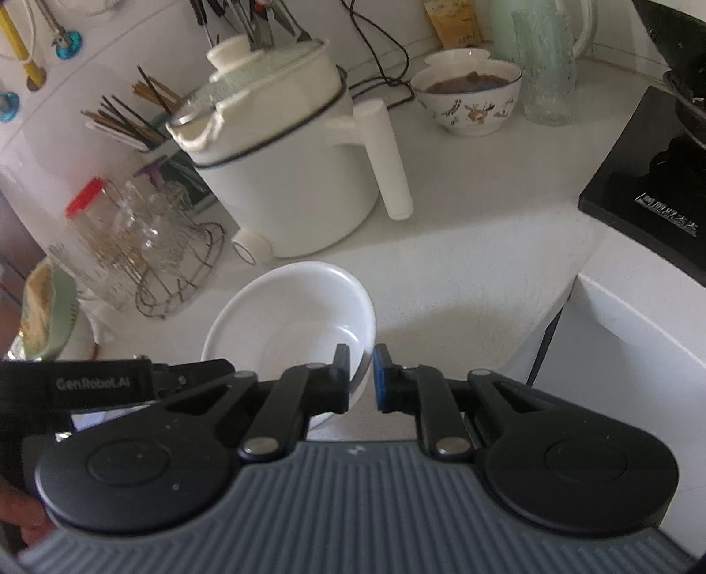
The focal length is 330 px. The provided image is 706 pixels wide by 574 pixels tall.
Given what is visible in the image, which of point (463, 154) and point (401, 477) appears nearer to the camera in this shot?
point (401, 477)

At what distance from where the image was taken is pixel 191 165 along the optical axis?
450 mm

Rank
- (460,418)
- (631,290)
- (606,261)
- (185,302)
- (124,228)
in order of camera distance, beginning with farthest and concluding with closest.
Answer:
(185,302), (124,228), (606,261), (631,290), (460,418)

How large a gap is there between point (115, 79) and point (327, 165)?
466 mm

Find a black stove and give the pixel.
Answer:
[649,177]

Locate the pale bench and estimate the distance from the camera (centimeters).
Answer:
(463, 274), 26.0 centimeters

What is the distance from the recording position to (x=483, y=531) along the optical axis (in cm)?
3.4

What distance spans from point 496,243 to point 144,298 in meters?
0.450

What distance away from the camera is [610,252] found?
220mm

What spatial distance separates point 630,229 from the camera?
8.54 inches

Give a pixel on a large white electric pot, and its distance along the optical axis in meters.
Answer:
[283, 177], 0.260 meters

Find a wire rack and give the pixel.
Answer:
[181, 270]

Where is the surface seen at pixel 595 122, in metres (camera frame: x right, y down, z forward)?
(0.335, -0.213, 0.334)

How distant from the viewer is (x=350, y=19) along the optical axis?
1.789 feet

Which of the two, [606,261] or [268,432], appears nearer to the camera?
[268,432]

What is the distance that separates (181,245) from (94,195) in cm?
25.4

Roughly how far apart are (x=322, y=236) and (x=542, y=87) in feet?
1.146

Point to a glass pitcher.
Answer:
(550, 75)

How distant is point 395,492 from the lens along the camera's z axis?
45mm

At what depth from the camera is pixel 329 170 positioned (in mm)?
275

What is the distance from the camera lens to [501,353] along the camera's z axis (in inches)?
8.19

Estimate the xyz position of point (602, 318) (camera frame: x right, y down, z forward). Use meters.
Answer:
(0.209, 0.038, 0.221)
